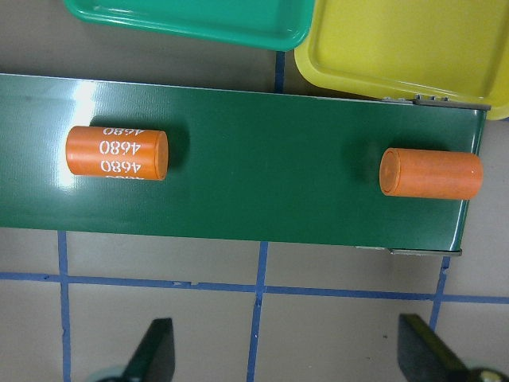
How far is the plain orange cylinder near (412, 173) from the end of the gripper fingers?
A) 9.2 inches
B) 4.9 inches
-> A)
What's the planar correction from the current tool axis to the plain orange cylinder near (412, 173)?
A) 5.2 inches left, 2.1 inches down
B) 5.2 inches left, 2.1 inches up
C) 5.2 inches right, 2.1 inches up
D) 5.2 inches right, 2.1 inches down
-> C)
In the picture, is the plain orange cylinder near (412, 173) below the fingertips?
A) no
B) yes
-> A)
